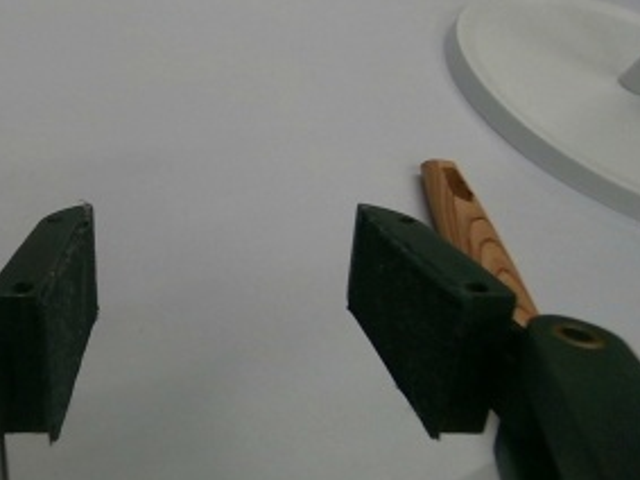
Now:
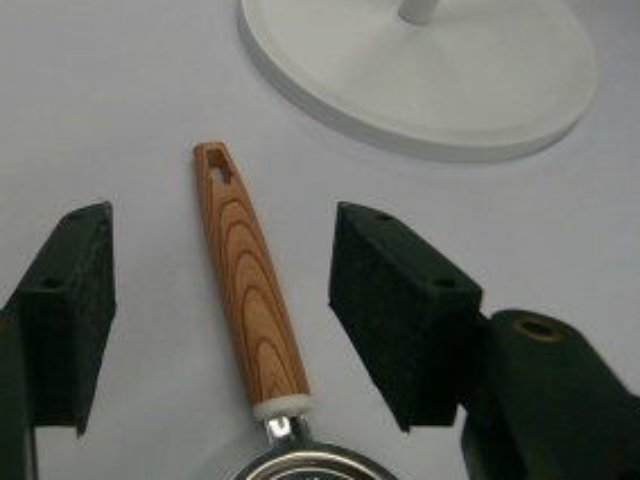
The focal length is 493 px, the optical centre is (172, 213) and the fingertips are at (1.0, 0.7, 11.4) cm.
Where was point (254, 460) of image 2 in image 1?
out of view
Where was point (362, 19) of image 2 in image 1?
[583, 80]
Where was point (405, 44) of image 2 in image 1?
[629, 110]
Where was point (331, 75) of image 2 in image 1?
[554, 123]
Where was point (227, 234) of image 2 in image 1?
[479, 250]
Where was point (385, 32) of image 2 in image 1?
[607, 96]
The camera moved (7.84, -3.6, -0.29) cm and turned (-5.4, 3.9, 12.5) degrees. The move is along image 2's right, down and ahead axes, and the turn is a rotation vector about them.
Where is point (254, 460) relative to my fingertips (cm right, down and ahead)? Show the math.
Same point in image 1: out of view, so can't triangulate
Depth by eye ≈ 14.9 cm
Right of the camera = (x - centre x) * depth / focal length = (254 - 172) * 14.9 / 493 = 2.5 cm
Down from the camera = (y - centre y) * depth / focal length = (460 - 213) * 14.9 / 493 = 7.5 cm
Offset = (right, down, depth) - fingertips = (2.5, 7.5, 14.9) - (1.0, 0.7, 11.4) = (1.5, 6.8, 3.5) cm
Would closing now pinch that exact spot? no
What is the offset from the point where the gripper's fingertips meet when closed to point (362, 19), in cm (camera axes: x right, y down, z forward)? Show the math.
Same point in image 1: (583, 80)
Lens distortion: small
With the camera's turn undone = (583, 80) rotated by (5.4, -3.9, -12.5) degrees = (501, -45)
Disparity in x = 501 - 362 = 139 px
Pixels from centre = 501 - 172 = 329 px
Depth = (focal length * move right - pixels from centre * move ahead) / disparity = (493 * 7.84 - 329 * (-0.29)) / 139 = (3865.12 - (-95.41)) / 139 = 3960.53 / 139 = 28.5 cm
Right of the camera ≈ 11.2 cm
Down from the camera ≈ -11.4 cm
Offset = (right, down, depth) - fingertips = (11.2, -11.4, 28.5) - (1.0, 0.7, 11.4) = (10.2, -12.1, 17.1) cm
Would closing now pinch that exact spot? no
